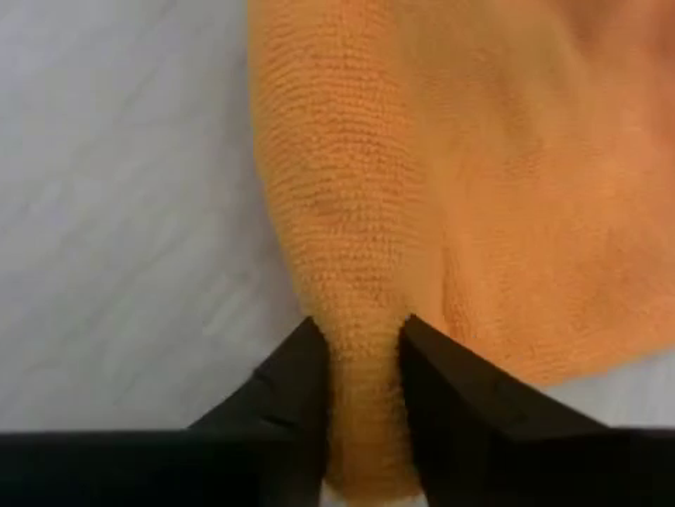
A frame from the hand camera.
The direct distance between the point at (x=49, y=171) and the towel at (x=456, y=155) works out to 122 millimeters.
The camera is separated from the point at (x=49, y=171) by 128 millimeters.
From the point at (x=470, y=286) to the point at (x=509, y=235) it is 24 millimeters.
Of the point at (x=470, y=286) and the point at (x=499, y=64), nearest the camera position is the point at (x=470, y=286).
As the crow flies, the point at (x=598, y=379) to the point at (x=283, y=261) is 102 millimeters.
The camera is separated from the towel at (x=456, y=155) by 143 millimeters.
